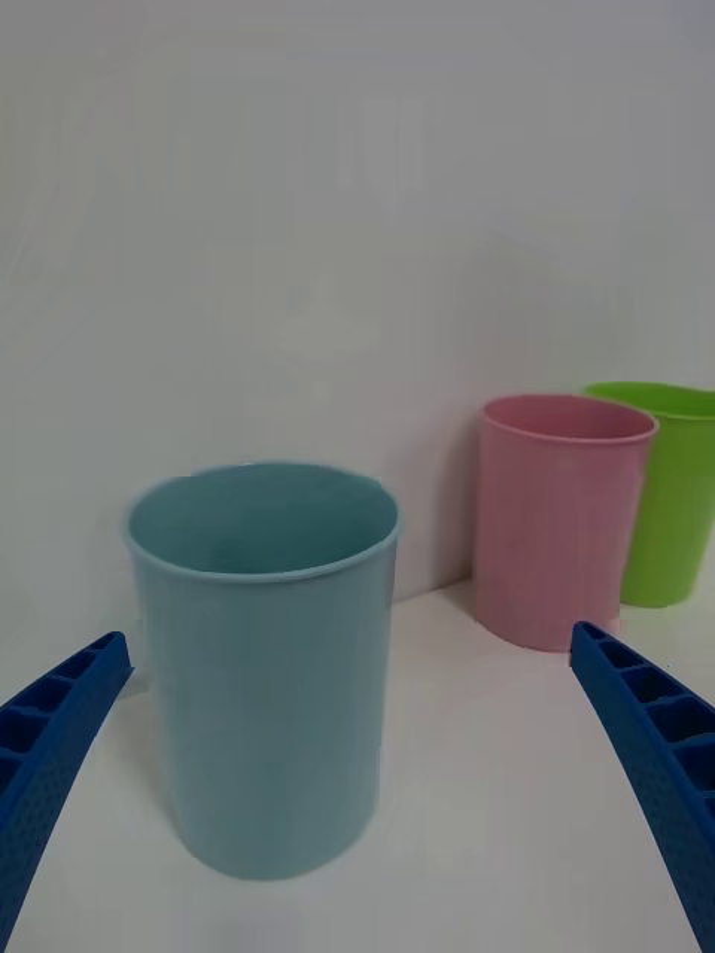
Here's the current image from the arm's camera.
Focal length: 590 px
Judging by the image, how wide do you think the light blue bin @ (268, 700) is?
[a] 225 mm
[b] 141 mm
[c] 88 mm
b
